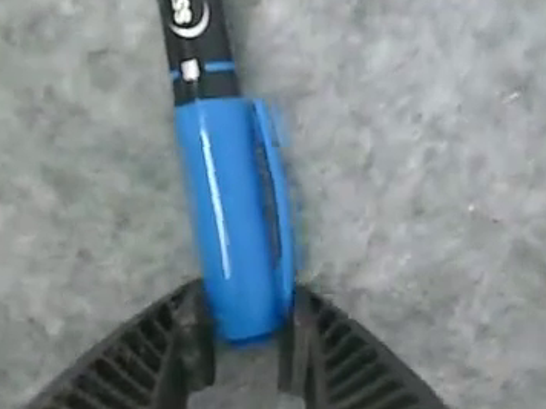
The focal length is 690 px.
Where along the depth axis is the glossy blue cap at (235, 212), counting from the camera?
about 13.0 centimetres

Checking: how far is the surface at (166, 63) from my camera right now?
about 14.6 centimetres

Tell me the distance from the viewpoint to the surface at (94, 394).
about 10.3 centimetres

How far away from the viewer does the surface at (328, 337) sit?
about 11.8 centimetres

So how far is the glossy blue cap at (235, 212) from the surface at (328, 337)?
about 3.0 centimetres

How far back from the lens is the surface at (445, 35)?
about 14.5 centimetres

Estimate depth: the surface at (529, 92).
about 14.5 centimetres

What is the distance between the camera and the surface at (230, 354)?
about 14.6 centimetres

